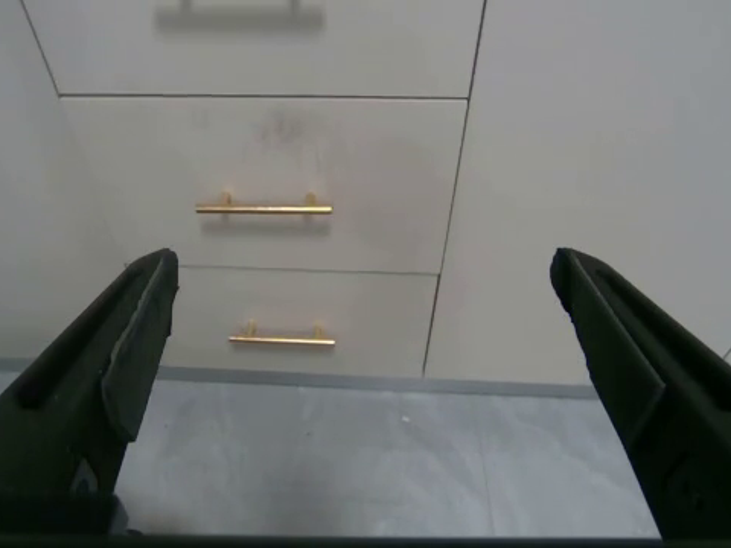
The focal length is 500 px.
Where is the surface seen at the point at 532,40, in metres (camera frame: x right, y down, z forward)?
(0.139, -0.197, 0.429)

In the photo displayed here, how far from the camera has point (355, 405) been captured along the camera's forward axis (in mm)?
819

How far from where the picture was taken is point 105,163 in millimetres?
507

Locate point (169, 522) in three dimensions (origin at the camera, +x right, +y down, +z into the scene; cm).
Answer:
(-27.4, 34.8, 67.8)

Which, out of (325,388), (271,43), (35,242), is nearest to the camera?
(271,43)

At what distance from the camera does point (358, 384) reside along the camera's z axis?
0.83 m

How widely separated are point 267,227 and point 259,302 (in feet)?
0.41

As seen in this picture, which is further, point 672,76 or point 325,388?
point 325,388

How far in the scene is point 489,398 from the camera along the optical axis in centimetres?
84.6

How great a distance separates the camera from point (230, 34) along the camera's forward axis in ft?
1.38

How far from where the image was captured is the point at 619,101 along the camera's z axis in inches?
18.32

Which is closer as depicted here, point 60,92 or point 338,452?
point 60,92

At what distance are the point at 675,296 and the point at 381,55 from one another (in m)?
0.47

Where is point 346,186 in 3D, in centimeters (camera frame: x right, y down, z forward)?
(-2.1, -9.1, 52.0)

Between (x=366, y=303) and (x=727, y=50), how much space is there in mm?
425

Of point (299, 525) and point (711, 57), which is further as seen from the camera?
point (299, 525)

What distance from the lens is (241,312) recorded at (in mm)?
654

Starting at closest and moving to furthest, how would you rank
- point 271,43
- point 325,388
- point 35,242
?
point 271,43
point 35,242
point 325,388

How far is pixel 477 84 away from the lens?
452mm

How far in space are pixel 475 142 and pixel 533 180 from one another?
3.07 inches

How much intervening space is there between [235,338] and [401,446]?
0.31 m

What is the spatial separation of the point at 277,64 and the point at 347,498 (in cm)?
57.8

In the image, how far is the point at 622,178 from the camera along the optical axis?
0.52 meters
